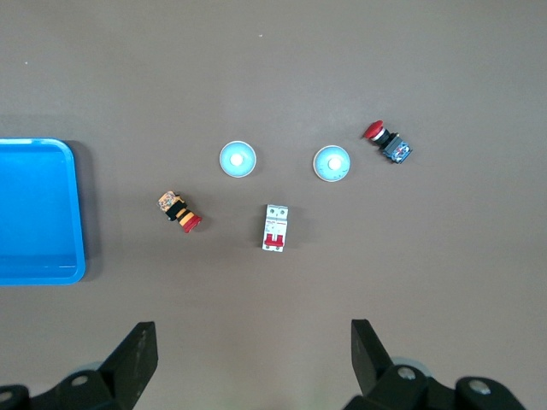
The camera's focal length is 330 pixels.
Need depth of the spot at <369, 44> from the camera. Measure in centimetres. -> 55.9 centimetres.
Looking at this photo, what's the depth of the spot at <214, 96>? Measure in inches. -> 22.6 inches.
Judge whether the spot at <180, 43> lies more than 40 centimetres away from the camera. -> yes
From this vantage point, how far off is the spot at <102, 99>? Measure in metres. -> Estimated at 0.573 metres.
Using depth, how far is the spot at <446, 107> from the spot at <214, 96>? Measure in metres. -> I'd say 0.405 metres.
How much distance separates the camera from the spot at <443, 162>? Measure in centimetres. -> 59.2 centimetres, roughly.
